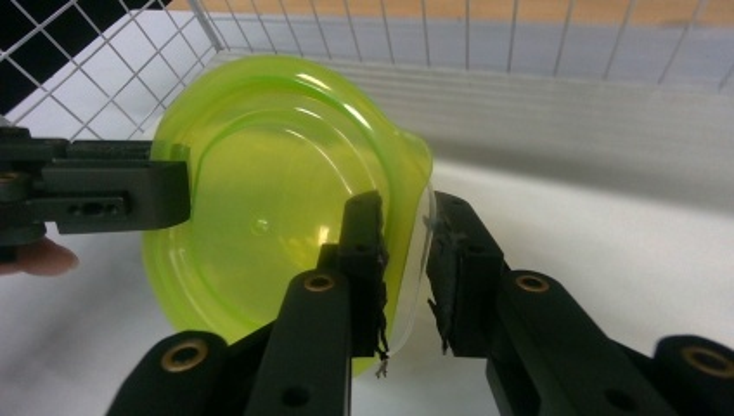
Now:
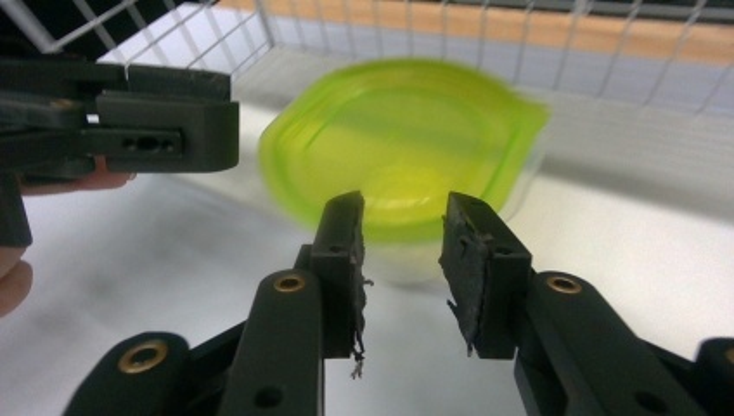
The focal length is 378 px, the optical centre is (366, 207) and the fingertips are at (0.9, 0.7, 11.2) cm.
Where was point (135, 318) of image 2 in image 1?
[91, 362]
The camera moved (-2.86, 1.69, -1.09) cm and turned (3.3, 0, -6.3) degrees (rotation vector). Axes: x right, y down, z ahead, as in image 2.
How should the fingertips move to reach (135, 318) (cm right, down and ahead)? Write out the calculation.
In image 1: (91, 362)
Lens distortion: small
With the camera's turn undone = (91, 362) rotated by (-3.3, 0, 6.3) degrees = (68, 356)
Disparity in x = 68 − 135 = -67 px
Pixels from centre = 68 − 366 = -298 px
Depth = (focal length × move right − pixels from centre × move ahead) ÷ disparity = (378 × (-2.86) − (-298) × (-1.09)) ÷ (-67) = (-1081.08 − 324.82) ÷ (-67) = -1405.9 ÷ (-67) = 21.0 cm
Right of the camera = (x − centre x) × depth ÷ focal length = (135 − 366) × 21.0 ÷ 378 = -12.8 cm
Down from the camera = (y − centre y) × depth ÷ focal length = (318 − 207) × 21.0 ÷ 378 = 6.2 cm
From the fingertips = (right, down, depth) − fingertips = (-12.8, 6.2, 21.0) − (0.9, 0.7, 11.2) = (-13.7, 5.5, 9.8) cm
Between the fingers? no
